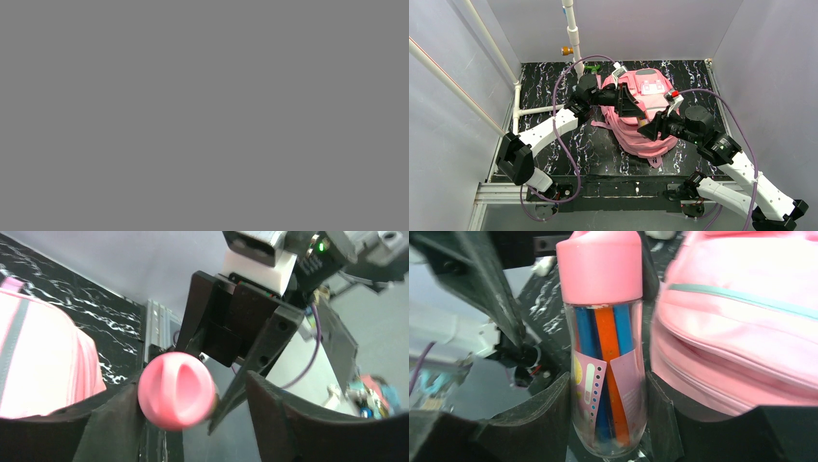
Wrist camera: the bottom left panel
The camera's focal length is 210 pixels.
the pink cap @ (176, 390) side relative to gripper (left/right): Left.
